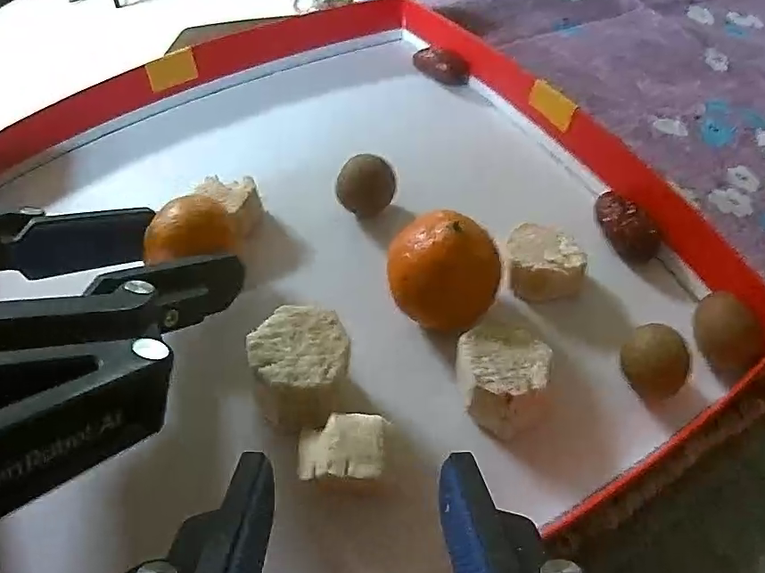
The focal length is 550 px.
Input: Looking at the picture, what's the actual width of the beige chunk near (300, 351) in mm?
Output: 24 millimetres
